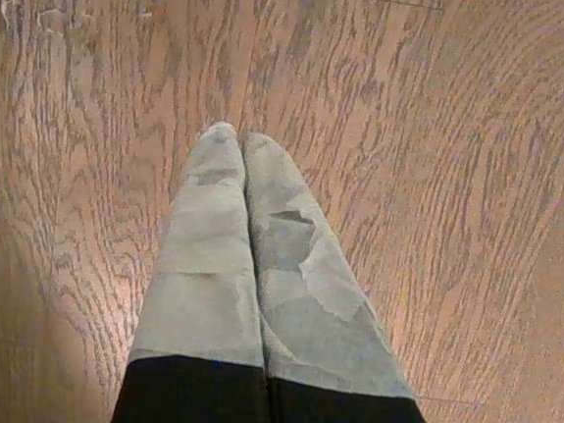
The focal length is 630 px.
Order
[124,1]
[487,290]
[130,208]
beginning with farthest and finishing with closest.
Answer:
[487,290]
[130,208]
[124,1]

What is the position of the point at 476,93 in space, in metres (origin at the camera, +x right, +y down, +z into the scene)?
(0.151, -0.094, 0.524)

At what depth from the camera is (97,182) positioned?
496mm

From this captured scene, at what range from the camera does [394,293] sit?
582mm

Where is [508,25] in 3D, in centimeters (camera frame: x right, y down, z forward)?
(17.1, -14.3, 50.6)

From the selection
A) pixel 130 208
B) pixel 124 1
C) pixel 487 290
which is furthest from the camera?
pixel 487 290

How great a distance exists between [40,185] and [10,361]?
0.174 meters

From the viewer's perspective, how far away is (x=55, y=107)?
46.8cm

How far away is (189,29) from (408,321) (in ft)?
1.062

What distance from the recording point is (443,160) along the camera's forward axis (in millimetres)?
541

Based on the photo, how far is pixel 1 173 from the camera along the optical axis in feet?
1.574

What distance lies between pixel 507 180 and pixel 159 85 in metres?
0.299

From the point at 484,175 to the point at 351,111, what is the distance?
128 millimetres

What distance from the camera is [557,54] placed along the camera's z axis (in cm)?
52.2

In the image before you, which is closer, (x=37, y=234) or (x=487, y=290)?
(x=37, y=234)

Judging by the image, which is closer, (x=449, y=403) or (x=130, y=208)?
(x=130, y=208)

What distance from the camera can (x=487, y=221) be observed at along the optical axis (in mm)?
570

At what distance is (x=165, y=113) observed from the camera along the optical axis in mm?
485

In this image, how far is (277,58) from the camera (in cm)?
48.5

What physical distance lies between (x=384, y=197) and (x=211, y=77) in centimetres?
17.7

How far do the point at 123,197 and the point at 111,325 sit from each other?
0.121 meters

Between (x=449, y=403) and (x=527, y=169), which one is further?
(x=449, y=403)

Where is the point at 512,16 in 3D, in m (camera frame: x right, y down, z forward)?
(0.173, -0.149, 0.504)
